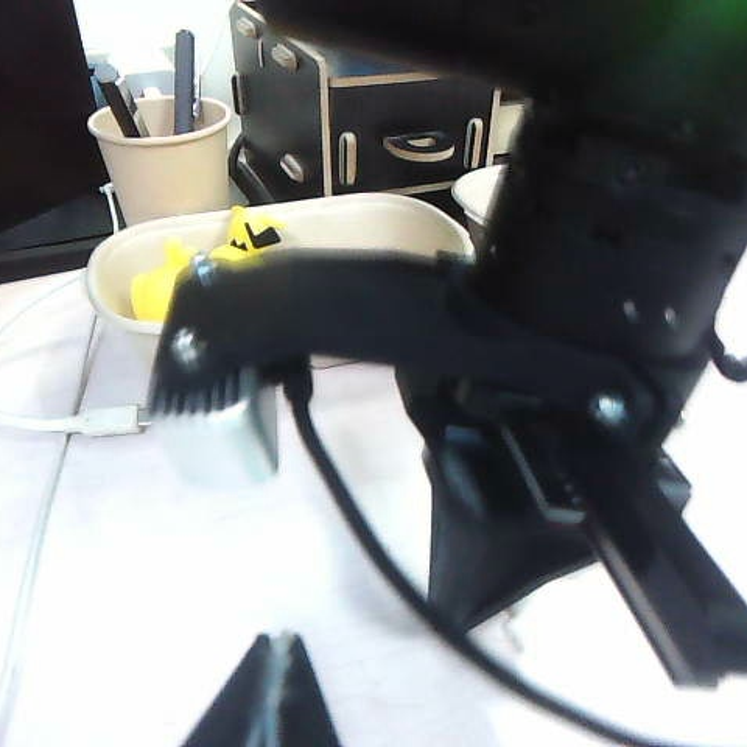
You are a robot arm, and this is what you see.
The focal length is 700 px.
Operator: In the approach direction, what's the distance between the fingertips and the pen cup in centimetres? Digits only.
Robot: 30.2
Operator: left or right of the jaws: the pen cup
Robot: left
